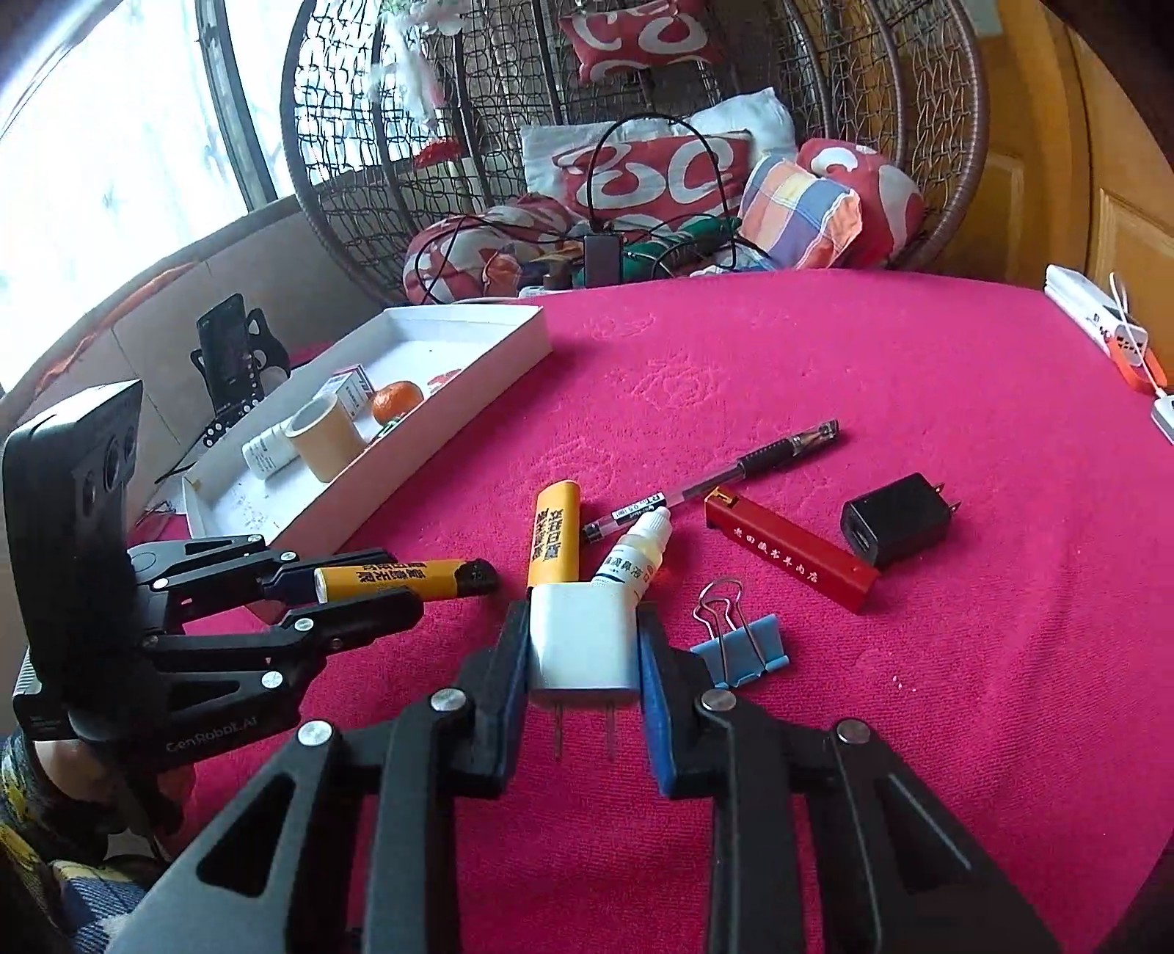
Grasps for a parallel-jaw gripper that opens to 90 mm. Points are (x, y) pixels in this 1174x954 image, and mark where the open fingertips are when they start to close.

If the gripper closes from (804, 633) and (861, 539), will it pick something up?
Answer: No

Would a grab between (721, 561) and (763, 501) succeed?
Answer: Yes

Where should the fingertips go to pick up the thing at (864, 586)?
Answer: [[702, 506], [874, 613]]

